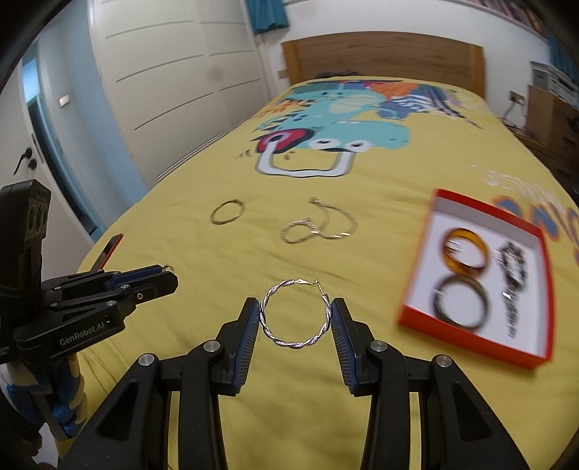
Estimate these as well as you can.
* **which farther the point at column 248, row 414 or the point at column 296, row 157:** the point at column 296, row 157
* **range to the point at column 280, row 423:** 6.3 inches
* **camera range to the point at column 268, row 242:** 12.9 inches
